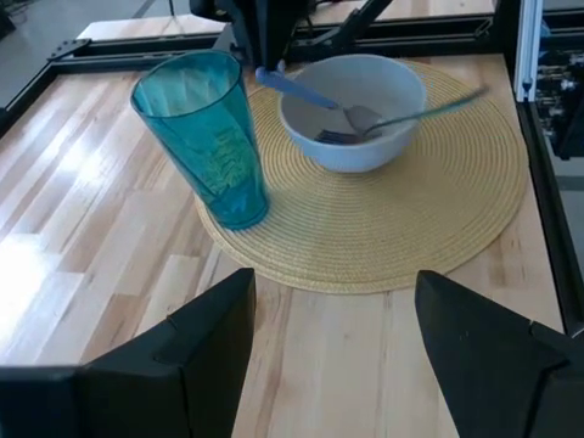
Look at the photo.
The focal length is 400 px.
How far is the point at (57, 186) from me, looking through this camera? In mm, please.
527 mm.
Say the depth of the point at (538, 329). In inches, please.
2.8 in.
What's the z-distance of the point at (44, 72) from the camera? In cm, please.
69.8 cm.
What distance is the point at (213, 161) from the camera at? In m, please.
0.333 m.
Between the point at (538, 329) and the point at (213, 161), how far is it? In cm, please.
29.3 cm.
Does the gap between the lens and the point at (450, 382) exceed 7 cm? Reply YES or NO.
YES.
